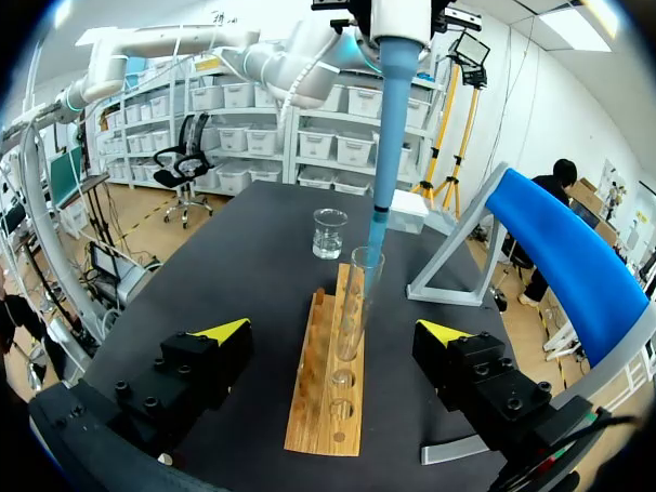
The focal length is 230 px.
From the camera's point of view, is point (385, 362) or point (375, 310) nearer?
point (385, 362)

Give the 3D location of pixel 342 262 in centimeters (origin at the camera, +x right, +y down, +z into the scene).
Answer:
(2.9, 3.2, 45.1)

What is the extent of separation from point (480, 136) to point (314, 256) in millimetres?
2392

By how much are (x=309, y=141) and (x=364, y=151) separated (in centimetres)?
46.0

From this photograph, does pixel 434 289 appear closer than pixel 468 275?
Yes

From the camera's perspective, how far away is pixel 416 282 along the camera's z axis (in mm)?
377

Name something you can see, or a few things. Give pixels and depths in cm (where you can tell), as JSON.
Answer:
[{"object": "beaker", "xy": [330, 231]}, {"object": "rack", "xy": [327, 396], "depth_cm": 16.7}, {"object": "clear test tube", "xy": [354, 309]}]

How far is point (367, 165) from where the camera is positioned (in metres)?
1.79

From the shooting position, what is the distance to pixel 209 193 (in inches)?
88.94

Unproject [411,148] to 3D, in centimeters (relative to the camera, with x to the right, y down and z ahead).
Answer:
(82.3, -96.2, 200.3)

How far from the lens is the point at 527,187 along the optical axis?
0.18 m

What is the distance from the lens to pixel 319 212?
0.44 meters

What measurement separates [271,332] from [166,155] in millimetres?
2608

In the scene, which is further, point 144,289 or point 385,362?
point 144,289

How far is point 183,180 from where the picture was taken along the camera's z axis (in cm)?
150.2

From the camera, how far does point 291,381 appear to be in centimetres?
25.0

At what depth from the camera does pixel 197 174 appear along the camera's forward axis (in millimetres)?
1614

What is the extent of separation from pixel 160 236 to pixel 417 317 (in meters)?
2.07
